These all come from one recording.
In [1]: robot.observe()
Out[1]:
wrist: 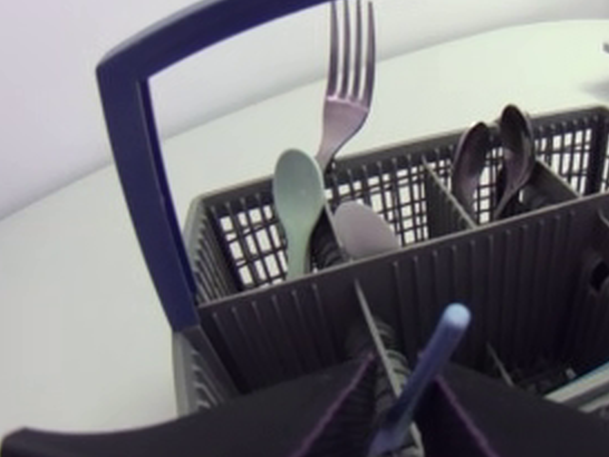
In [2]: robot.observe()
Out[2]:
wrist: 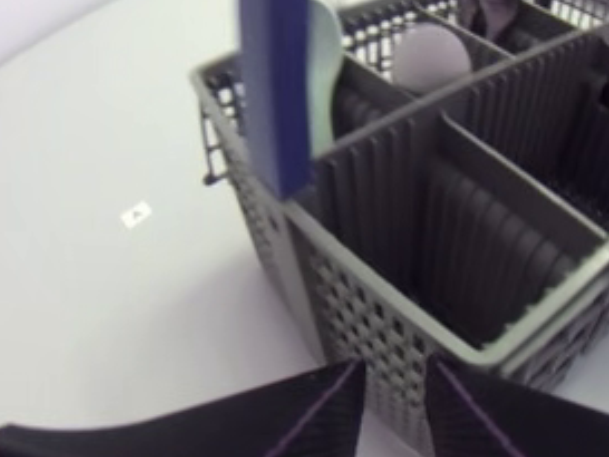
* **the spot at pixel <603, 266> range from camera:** 120 millimetres
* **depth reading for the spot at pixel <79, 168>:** 348 millimetres
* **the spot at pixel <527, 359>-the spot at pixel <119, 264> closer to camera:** The spot at pixel <527, 359>
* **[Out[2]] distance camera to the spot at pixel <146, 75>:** 417 millimetres
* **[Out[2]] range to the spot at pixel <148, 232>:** 296 millimetres
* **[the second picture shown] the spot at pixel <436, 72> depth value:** 195 millimetres
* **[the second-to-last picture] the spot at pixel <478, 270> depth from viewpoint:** 182 millimetres
